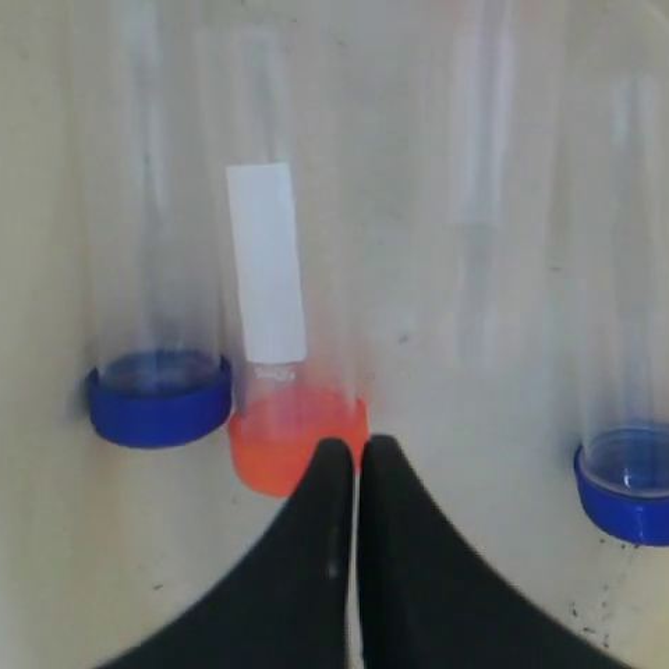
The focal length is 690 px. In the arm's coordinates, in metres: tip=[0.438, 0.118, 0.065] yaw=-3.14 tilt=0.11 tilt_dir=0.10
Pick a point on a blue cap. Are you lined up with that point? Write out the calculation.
Blue cap: pixel (163, 397)
Going straight down, the gripper lands at: (383, 342)
Offset right in the picture ≈ -0.050 m
Offset up in the picture ≈ -0.007 m
Picture right, in the arm's axes = (cos(yaw), sin(yaw)) = (cos(-3.14), sin(-3.14)) = (-1.000, -0.002)
Picture up, in the arm's axes = (-sin(yaw), cos(yaw)) = (0.002, -1.000)
Move = offset right × picture right + offset up × picture up = -0.050 × (-1.000, -0.002) + (-0.007) × (0.002, -1.000) = (0.050, 0.007) m
Goal = tip + move = (0.438, 0.118) + (0.050, 0.007) = (0.488, 0.125) m
Distance to move = √(0.050² + 0.007²) = 0.050 m
Lined up (within 0.02 m)? 0.050 ≥ 0.02, so no
